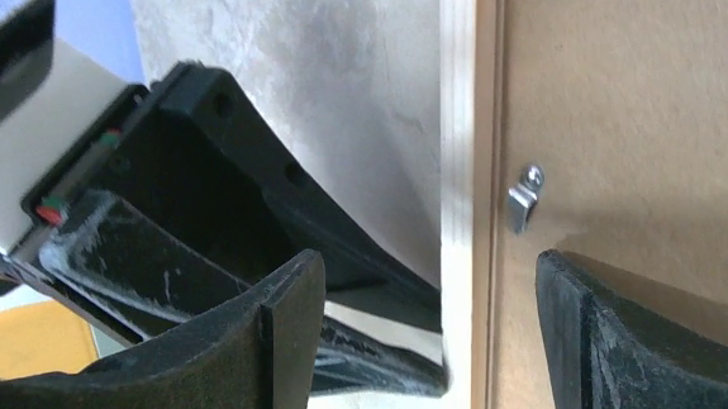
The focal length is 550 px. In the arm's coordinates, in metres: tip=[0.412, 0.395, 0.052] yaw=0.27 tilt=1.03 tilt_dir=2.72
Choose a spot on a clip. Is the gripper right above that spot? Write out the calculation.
Clip: at (523, 196)
Spot straight below the gripper: (487, 243)
Gap right in the picture: about 0.009 m
Gap up in the picture: about 0.015 m
Picture right, in the arm's axes = (cos(yaw), sin(yaw)) = (cos(0.27), sin(0.27)) = (0.964, 0.267)
Picture up, in the arm's axes = (-sin(yaw), cos(yaw)) = (-0.267, 0.964)
Move = gap right * picture right + gap up * picture up = 0.009 * (0.964, 0.267) + 0.015 * (-0.267, 0.964) = (0.005, 0.017) m
Target = tip + move = (0.412, 0.395) + (0.005, 0.017) = (0.417, 0.412) m
Distance to move = sqrt(0.005^2 + 0.017^2) = 0.018 m
Lined up (within 0.02 m)? 0.018 < 0.02, so yes
